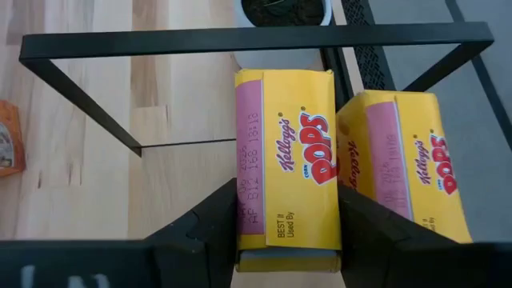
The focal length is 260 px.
Width-wise, the yellow box comes in at 0.034 m.
The longest visible dimension of the yellow box is 0.069 m.
The yellow box appears at a camera distance of 0.085 m.
